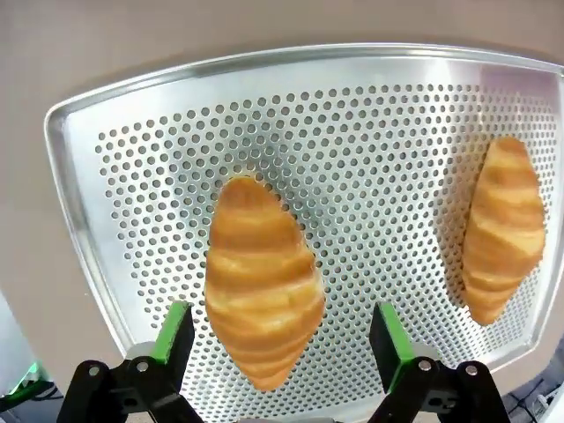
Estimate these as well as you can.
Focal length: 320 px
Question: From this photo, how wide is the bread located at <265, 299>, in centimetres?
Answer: 6.6 centimetres, roughly.

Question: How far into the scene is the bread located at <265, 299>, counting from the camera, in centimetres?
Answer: Its depth is about 15.7 centimetres.

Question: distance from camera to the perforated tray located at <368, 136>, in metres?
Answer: 0.180 metres, roughly.

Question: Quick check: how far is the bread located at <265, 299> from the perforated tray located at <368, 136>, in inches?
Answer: Somewhere around 4.3 inches.

